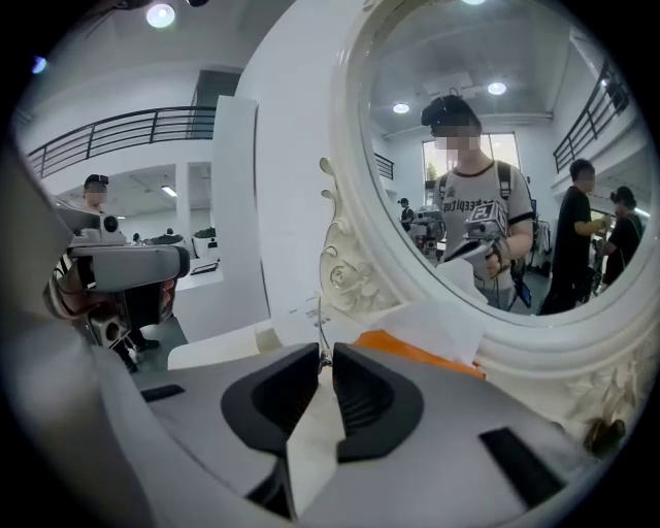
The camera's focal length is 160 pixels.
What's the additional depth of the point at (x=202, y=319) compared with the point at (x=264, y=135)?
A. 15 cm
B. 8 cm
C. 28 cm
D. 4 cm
A.
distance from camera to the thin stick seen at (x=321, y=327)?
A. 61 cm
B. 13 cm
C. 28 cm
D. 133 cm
C.
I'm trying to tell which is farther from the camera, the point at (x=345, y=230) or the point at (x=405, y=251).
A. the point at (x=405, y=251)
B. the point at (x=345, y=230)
B.
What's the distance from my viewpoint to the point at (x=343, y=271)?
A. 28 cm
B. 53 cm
A.
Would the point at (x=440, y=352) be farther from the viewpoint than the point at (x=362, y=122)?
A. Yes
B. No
B.
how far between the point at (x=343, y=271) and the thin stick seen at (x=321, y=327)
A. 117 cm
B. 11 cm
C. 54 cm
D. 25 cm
B.
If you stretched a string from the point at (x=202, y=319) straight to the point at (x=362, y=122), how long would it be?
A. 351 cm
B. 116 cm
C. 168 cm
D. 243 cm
B.
